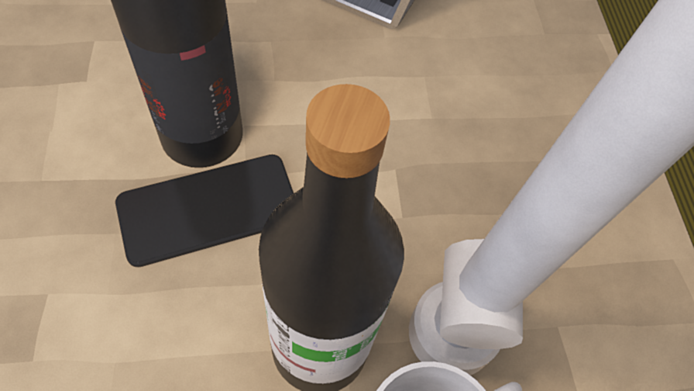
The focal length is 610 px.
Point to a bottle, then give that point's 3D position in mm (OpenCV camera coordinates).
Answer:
[331,247], at (-7, 23, 269)

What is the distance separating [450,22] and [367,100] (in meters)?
0.476

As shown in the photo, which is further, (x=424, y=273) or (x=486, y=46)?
(x=486, y=46)

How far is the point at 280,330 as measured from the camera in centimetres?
35.2

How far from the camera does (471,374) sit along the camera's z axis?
46.8 centimetres

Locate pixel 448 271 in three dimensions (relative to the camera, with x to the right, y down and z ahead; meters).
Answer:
(0.068, 0.051, 0.407)

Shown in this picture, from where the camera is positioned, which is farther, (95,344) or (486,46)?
(486,46)

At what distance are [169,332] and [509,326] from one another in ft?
0.855

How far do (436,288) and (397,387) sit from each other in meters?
0.092

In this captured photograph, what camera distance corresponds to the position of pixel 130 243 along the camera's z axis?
0.500 metres

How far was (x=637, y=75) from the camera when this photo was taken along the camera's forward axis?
20.1 centimetres

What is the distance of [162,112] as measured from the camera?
18.95 inches

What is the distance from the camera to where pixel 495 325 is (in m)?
0.371

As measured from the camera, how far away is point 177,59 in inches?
16.65

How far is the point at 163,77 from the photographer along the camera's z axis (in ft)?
1.443

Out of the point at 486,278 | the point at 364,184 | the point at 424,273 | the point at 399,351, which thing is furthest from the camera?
the point at 424,273

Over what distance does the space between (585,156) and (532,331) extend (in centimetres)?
29.5

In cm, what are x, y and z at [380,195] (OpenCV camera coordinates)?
(3.0, 0.0, 54.8)

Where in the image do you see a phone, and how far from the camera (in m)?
(200, 209), 0.519 m
